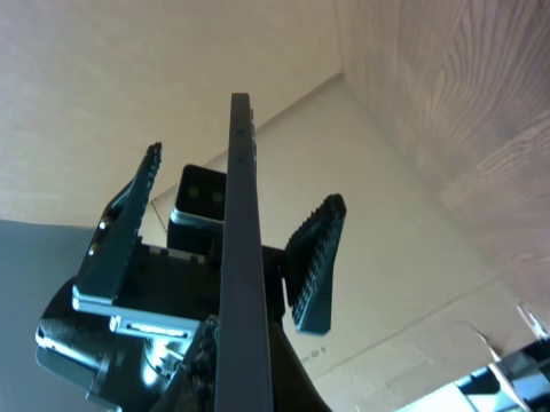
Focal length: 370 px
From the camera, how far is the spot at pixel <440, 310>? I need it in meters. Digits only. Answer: 0.933
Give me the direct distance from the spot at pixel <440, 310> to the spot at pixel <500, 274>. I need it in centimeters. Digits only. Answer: 17.0
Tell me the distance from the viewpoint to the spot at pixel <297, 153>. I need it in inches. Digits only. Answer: 40.4
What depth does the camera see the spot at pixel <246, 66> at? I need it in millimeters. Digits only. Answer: 707
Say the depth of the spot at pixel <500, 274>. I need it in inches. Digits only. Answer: 32.8
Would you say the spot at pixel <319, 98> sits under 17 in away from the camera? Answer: no
